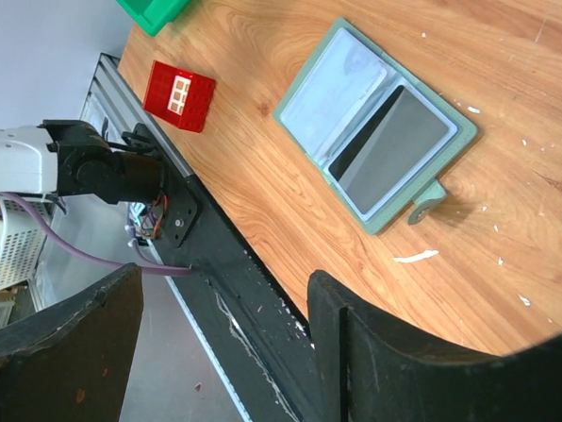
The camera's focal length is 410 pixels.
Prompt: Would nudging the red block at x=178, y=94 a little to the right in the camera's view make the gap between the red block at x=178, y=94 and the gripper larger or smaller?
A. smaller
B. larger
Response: A

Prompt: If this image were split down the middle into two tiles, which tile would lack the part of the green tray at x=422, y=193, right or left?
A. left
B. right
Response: A

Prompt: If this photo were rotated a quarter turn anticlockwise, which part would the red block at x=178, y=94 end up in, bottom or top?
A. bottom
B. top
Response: A

